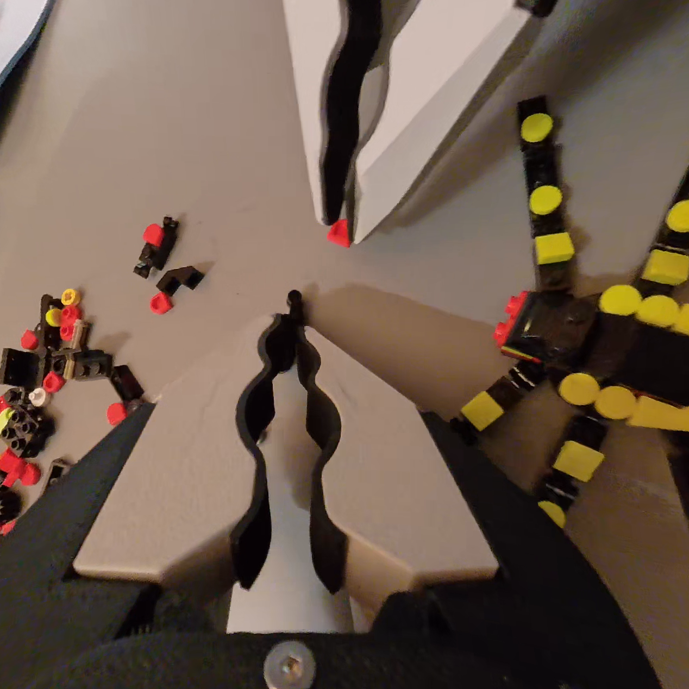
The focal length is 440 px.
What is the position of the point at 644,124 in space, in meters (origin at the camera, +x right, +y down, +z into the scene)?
(0.088, -0.065, 0.147)

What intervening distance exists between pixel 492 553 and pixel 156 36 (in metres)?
0.256

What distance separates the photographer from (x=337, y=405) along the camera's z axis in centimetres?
9.8

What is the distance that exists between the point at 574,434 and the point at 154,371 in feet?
0.476

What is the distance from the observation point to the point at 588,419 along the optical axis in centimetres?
12.3

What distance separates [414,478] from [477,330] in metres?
0.074

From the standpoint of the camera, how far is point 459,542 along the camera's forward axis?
6.9 centimetres

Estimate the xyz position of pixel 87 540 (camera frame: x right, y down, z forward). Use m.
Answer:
(-0.040, 0.031, 0.062)

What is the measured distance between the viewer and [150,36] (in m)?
0.212

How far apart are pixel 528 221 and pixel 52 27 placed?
26.8cm

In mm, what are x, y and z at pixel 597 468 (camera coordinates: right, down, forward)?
(69, 35, 126)

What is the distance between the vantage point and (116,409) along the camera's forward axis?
0.164m

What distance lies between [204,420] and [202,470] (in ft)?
0.047

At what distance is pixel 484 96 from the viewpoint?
0.106 m

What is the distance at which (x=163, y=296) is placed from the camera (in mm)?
170

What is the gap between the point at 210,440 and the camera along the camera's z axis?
0.275 feet

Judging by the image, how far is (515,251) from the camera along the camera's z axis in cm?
14.7
